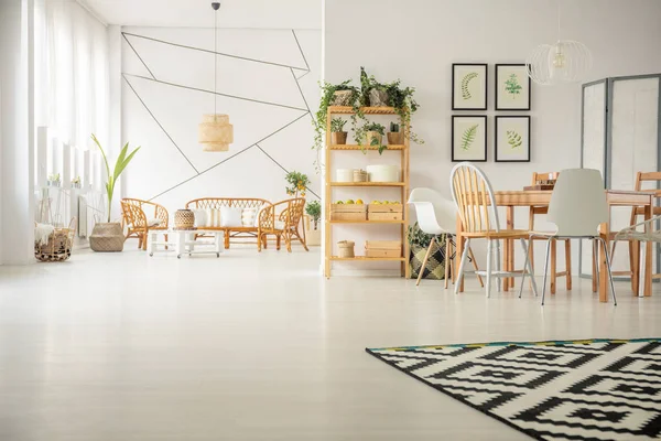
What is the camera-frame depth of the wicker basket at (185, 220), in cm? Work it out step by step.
Edge pixels: (173, 219), (194, 219)
Actual size across the line of sight ≈ 25.7 cm
Apparent size = 194 - 173 = 21 px
Focal length ≈ 770 px
Distance from the camera = focal length * actual size / apparent size = 770 * 25.7 / 21 = 942.3 cm
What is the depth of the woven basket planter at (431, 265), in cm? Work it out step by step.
Edge pixels: (435, 241), (435, 279)
Actual size across the line of sight ≈ 30.6 cm
Apparent size = 279 - 241 = 38 px
Distance from the camera = focal length * actual size / apparent size = 770 * 30.6 / 38 = 620.1 cm
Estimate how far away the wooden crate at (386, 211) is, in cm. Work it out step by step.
Edge pixels: (367, 212), (403, 212)
Actual size across the line of sight ≈ 29.5 cm
Apparent size = 403 - 367 = 36 px
Distance from the camera = focal length * actual size / apparent size = 770 * 29.5 / 36 = 631.0 cm
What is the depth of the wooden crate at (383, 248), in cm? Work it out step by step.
Edge pixels: (364, 249), (401, 249)
Actual size across the line of sight ≈ 29.7 cm
Apparent size = 401 - 364 = 37 px
Distance from the camera = focal length * actual size / apparent size = 770 * 29.7 / 37 = 618.1 cm
